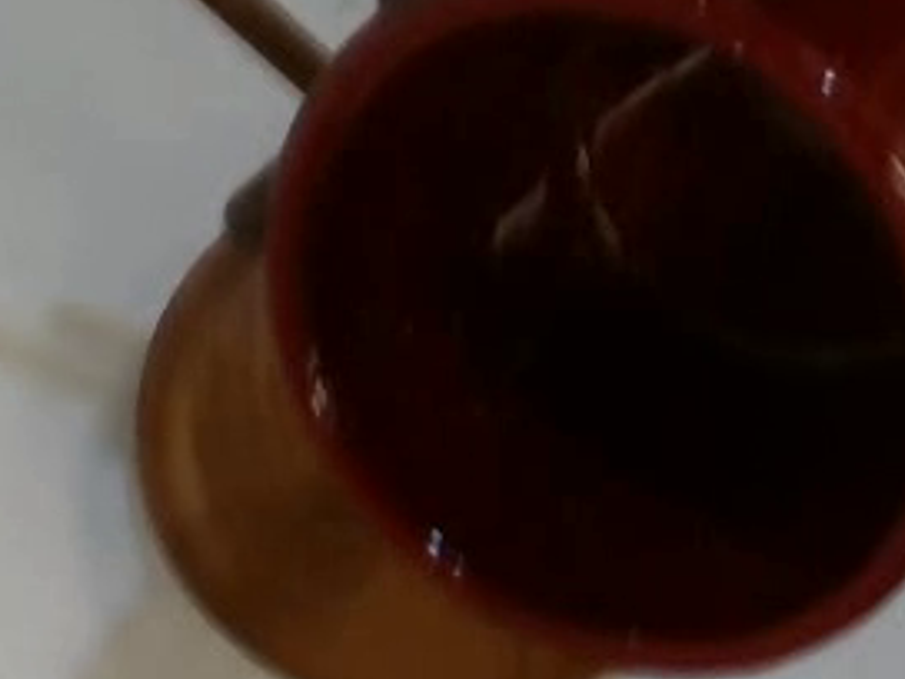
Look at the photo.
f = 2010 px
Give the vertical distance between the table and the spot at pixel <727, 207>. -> Its height is 19 centimetres.
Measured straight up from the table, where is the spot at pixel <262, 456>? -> It's 2 centimetres up.
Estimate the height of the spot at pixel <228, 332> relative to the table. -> It's 2 centimetres up.
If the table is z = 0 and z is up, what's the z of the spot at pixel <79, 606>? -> Its height is 0 centimetres.
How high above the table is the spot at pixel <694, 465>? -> It's 18 centimetres up.
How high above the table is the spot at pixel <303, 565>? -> Its height is 2 centimetres.
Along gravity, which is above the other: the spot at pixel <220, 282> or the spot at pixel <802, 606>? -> The spot at pixel <802, 606> is higher.
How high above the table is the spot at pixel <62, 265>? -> Its height is 0 centimetres.
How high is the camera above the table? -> The camera is at 49 centimetres.
